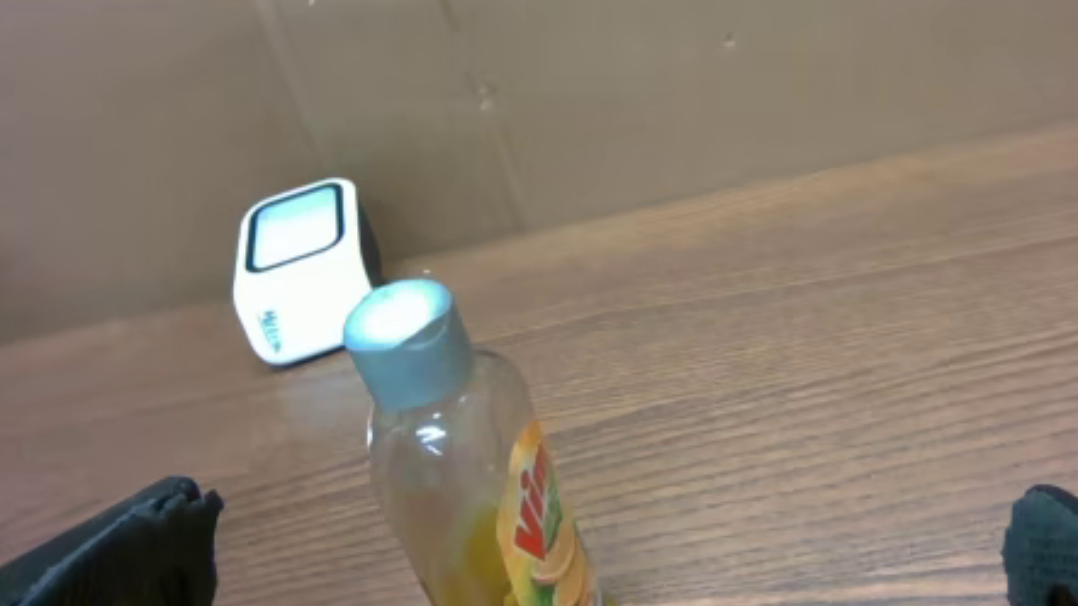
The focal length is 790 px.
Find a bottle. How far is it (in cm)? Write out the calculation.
Pixel: (468, 490)
Edges: (391, 524), (549, 460)
Size in pixels = √((549 - 391)² + (524 - 460)²) = 170 px
Physical size ≈ 4.8 cm
Depth = focal length × physical size / size in pixels = 790 × 4.8 / 170 = 22.3 cm
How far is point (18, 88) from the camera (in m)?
0.638
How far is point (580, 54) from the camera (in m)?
0.591
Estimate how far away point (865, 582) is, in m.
0.287
